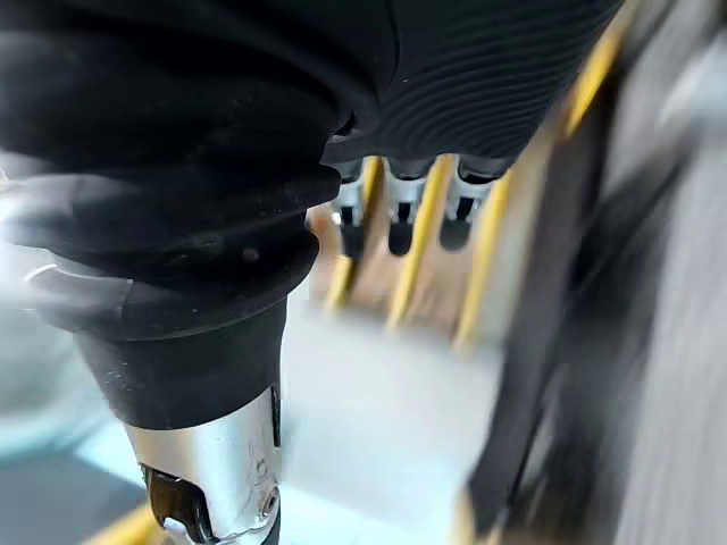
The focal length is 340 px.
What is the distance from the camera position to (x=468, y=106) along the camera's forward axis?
0.242 ft

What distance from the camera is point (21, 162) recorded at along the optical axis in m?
0.044

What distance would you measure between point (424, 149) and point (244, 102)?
5.3cm

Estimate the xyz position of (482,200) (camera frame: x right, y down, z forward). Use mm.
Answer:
(53, -36, 142)

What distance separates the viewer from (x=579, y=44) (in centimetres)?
6.0

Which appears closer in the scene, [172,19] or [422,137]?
[172,19]

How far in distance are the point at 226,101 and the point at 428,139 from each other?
0.053 m

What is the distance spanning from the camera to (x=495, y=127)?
0.271ft

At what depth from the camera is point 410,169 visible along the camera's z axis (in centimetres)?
11.8

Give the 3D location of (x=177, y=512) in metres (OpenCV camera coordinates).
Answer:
(-0.038, 0.049, 0.075)

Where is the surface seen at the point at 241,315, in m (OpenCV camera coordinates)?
(-0.021, 0.005, 0.063)

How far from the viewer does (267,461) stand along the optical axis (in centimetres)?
9.0

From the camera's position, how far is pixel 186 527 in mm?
78

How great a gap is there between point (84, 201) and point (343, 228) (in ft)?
0.539

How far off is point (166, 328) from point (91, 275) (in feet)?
0.045

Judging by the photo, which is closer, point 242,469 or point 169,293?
point 169,293

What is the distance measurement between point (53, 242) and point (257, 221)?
28mm

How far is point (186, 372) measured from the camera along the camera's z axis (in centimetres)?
6.7

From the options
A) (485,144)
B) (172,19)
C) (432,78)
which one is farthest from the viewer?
(485,144)

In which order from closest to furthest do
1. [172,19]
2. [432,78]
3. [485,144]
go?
[172,19] → [432,78] → [485,144]

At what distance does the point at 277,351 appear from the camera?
0.268 ft

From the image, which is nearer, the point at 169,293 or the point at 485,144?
the point at 169,293
